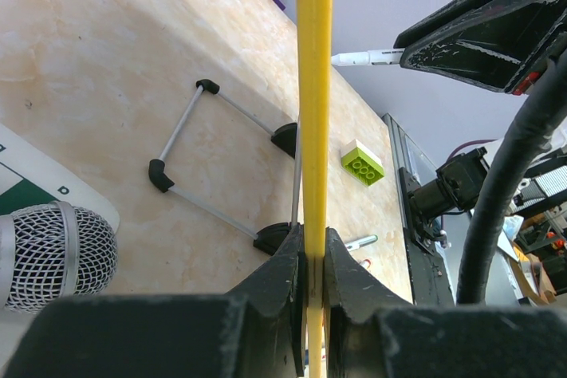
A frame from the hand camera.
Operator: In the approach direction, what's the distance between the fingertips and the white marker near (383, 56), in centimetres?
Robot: 14
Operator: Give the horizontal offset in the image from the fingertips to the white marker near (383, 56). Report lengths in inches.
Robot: 2 right
